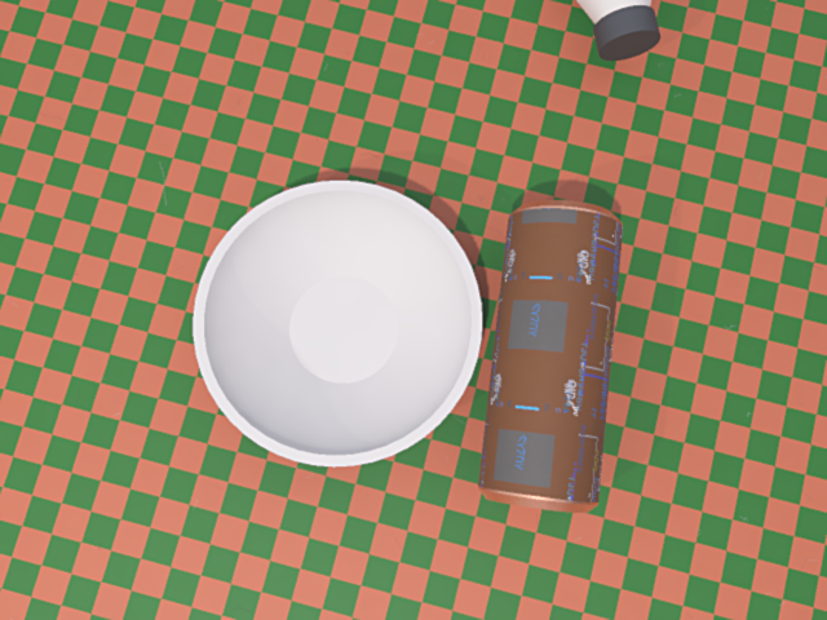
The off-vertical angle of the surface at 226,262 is 29°.
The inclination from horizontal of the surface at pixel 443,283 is 45°.
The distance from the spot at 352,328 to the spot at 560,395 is 11.1 cm.
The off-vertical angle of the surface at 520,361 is 51°.
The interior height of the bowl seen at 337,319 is 3.2 cm.
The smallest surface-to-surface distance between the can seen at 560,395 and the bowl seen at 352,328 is 0.8 cm.
